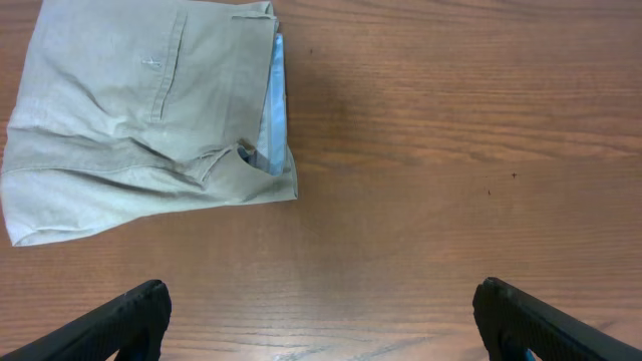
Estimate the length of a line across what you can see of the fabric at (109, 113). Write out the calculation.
Actual size ≈ 26.6 cm
Edge pixels: (8, 126), (265, 95)
Size in the image = √((265 − 8)² + (126 − 95)²) = 259 px
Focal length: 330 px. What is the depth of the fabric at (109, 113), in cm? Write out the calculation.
Depth = focal length × actual size ÷ size in the image = 330 × 26.6 ÷ 259 = 33.9 cm
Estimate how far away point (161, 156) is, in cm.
33.7
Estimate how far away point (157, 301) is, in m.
0.090
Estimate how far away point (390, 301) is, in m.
0.334
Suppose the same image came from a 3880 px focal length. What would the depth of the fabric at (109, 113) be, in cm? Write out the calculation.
Depth = focal length × actual size ÷ size in the image = 3880 × 26.6 ÷ 259 = 398.5 cm
